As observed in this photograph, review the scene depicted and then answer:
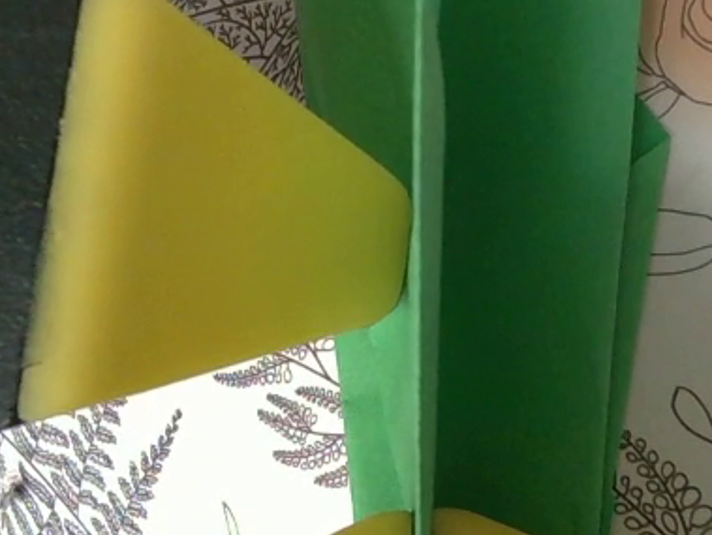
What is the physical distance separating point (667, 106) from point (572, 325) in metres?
0.029

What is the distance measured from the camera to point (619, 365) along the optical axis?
0.085 m

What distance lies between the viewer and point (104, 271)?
0.057m

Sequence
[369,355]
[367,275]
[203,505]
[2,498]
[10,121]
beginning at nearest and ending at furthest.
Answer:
[10,121], [367,275], [369,355], [203,505], [2,498]

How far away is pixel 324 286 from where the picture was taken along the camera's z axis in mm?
72

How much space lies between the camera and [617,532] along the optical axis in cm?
8.2

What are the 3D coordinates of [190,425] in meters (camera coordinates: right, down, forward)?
(-0.029, 0.028, 0.130)

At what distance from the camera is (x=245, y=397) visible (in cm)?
12.3

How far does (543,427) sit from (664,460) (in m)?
0.014

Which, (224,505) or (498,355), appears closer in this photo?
(498,355)

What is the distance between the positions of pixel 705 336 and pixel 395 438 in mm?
43

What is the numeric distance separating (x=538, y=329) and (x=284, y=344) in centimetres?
3.5

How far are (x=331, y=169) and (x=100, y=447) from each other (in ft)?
0.325

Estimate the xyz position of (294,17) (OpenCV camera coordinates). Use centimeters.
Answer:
(-1.1, -4.3, 12.8)

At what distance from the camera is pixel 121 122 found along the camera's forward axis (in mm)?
57

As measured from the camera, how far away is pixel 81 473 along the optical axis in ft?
0.489

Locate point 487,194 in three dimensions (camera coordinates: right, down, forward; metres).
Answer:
(0.017, -0.009, 0.093)

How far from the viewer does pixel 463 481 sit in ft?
0.302

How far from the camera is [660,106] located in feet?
0.281

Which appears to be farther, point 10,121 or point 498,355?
point 498,355

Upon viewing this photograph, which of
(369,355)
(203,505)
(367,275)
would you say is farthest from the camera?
(203,505)

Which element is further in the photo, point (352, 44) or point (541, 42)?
point (352, 44)

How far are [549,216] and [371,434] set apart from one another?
0.131ft
